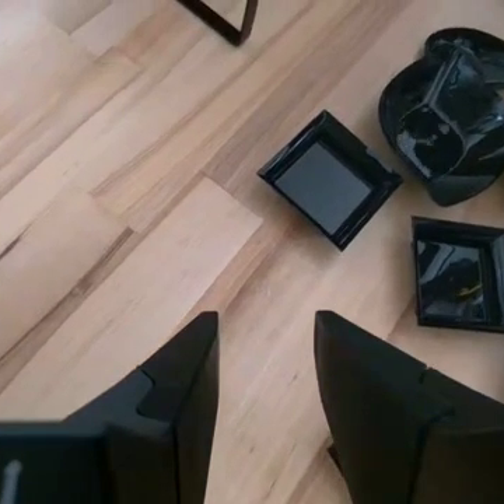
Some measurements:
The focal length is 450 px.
Compute the lateral displacement of the black square plate seen at <329, 178> from the center of the fingertips. In millimeters, please. No need to be exact. -> 47 right
For the gripper to line up with the black square plate seen at <329, 178>, what vertical move in the gripper's own frame is needed (millimeters)? No need to be exact. -> 9 up
Compute the distance along the gripper's forward axis from the finger tips to the black square plate seen at <329, 178>. In millimeters, please. No need to be exact. Leave out the unit. -> 161
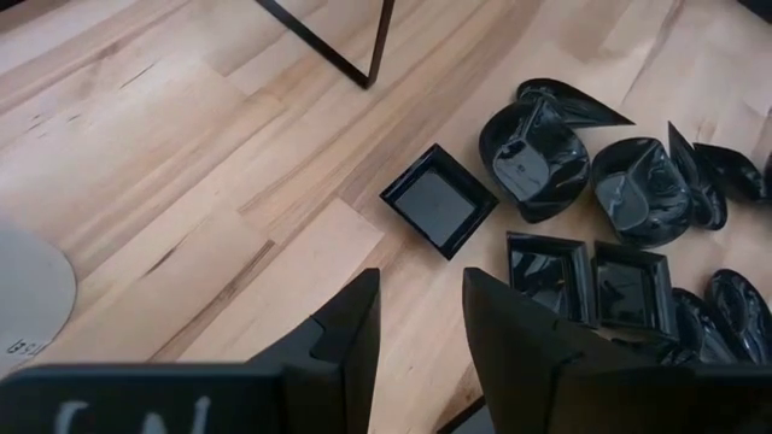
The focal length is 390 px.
Compute the lateral displacement of the square plate seen at <438, 199> from the center of the fingertips. In millimeters, please. No need to be exact. -> 24 right
Compute the distance along the gripper's forward axis from the finger tips to the square plate seen at <438, 199>. In millimeters, please. No need to be exact. Leave out the unit. -> 166
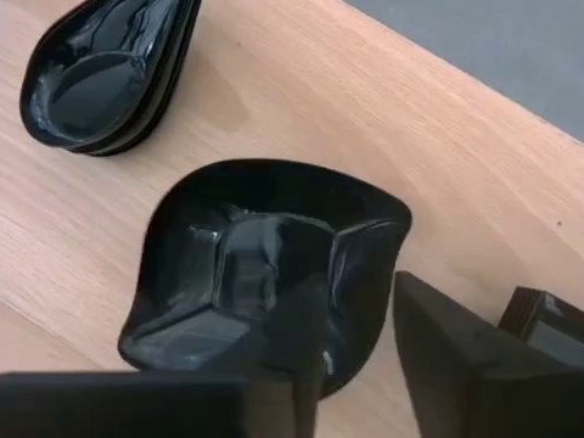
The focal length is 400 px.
Compute the lateral displacement of the rounded black mini plate seen at <248, 274> from the center of the fingertips. In millimeters, please. No need to be exact. -> 38 left
Compute the distance along the gripper's forward axis from the finger tips to the rounded black mini plate seen at <248, 274>. In millimeters, please. No need to be exact. Leave out the unit. -> 30
